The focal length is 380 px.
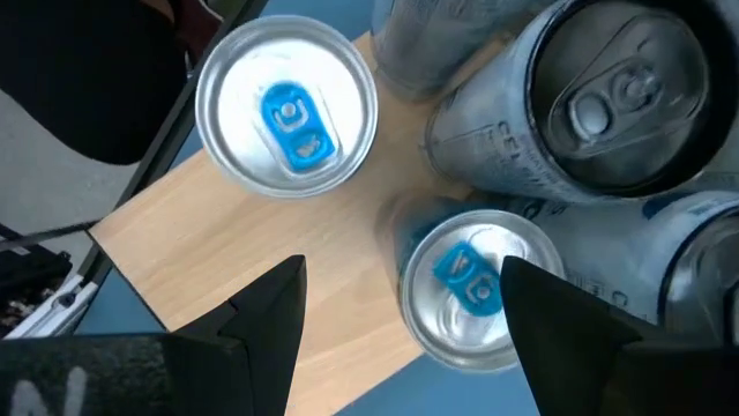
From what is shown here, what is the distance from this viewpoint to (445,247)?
11.2cm

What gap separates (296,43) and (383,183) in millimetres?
148

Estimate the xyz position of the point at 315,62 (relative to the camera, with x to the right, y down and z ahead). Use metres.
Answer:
(-0.018, -0.043, 0.110)

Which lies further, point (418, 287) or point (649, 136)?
point (418, 287)

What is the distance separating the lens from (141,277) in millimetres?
248

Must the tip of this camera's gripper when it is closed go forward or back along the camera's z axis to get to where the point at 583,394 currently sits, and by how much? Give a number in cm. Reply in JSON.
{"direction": "back", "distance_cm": 4.0}

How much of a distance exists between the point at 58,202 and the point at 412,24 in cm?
124.1

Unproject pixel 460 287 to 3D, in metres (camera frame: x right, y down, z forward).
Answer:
(0.025, 0.023, 0.110)

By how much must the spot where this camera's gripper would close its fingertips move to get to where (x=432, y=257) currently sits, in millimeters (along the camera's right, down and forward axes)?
(6, -4, 3)

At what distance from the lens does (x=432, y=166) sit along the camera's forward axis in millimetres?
241

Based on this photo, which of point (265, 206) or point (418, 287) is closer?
point (418, 287)

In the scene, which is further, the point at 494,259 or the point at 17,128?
the point at 17,128

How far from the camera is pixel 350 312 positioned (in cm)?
25.9

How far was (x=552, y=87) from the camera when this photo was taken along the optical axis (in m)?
0.09

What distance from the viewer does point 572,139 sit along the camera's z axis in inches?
3.59

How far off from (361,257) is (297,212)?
0.05 metres

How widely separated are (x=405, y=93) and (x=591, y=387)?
180mm

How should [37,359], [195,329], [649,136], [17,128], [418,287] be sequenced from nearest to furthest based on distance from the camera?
[37,359] → [195,329] → [649,136] → [418,287] → [17,128]

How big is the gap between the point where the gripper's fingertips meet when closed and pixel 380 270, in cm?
14.9

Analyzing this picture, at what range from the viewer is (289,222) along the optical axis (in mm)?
252

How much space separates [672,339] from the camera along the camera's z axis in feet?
0.20

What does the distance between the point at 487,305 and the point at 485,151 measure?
0.160ft

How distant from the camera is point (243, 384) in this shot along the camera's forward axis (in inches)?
2.45

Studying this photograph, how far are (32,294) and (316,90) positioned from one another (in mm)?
454

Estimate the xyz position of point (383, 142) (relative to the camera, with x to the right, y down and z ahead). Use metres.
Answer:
(0.005, -0.044, 0.247)

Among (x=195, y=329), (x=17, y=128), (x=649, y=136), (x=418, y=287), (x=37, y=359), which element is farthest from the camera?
(x=17, y=128)

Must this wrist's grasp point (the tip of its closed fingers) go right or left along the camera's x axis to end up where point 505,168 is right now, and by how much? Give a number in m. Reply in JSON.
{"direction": "right", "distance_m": 0.029}
